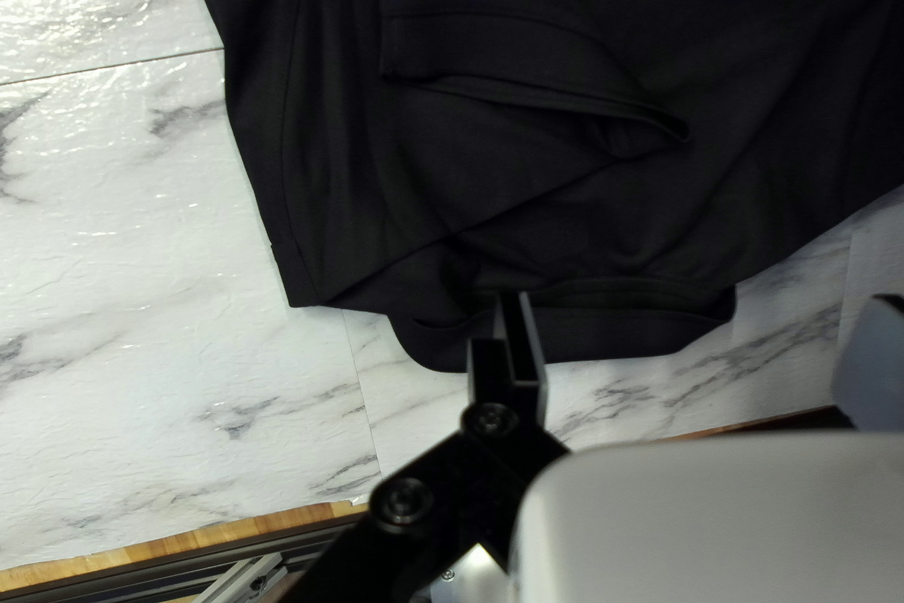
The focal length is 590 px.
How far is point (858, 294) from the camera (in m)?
0.371
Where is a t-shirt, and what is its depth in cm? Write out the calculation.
Pixel: (589, 153)
Edges: (252, 185), (897, 185)
Apparent size = 897 - 252 = 645 px
Real size ~ 35.1 cm
Depth = focal length * real size / apparent size = 590 * 35.1 / 645 = 32.1 cm
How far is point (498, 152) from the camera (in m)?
0.291
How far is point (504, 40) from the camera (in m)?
0.277
